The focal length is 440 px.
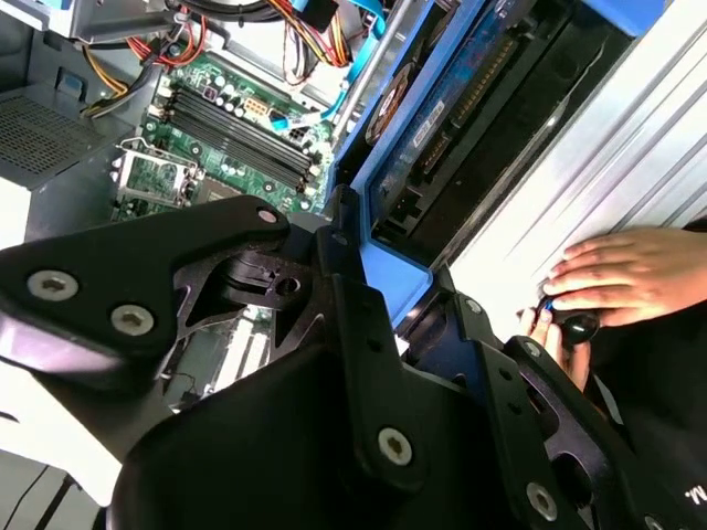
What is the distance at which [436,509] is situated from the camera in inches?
2.59

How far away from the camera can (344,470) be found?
6.4 cm

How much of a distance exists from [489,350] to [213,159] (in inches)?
14.52

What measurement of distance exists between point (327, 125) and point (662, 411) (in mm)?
575

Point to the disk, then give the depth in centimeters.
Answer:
(464, 99), 12.0 centimeters

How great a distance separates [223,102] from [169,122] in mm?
54

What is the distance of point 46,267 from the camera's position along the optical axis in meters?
0.067

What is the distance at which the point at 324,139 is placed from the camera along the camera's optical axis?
1.304 ft

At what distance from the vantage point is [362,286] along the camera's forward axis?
0.320 feet

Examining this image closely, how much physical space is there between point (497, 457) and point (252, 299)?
64 mm

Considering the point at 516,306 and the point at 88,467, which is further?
the point at 516,306

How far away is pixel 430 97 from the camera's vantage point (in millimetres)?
136

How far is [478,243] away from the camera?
47.1cm

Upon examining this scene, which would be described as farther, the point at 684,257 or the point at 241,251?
the point at 684,257

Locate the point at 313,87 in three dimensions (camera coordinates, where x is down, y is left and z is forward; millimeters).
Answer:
(-154, 34, 384)

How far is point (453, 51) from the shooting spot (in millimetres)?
132

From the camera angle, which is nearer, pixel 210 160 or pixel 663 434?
pixel 210 160

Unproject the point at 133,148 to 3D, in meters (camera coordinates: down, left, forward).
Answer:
(-0.104, 0.200, 0.396)
